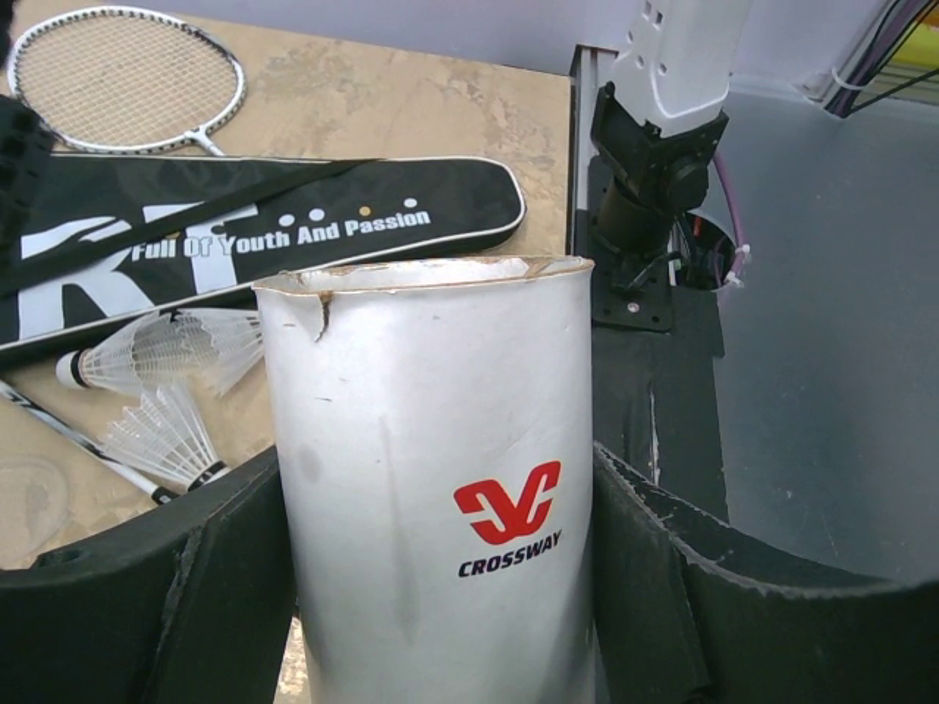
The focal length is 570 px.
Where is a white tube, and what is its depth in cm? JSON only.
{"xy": [432, 380], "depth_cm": 8.5}
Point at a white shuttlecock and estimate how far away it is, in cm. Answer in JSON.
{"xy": [162, 439], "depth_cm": 33.8}
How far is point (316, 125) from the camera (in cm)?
55.9
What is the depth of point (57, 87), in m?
0.547
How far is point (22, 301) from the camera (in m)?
0.394
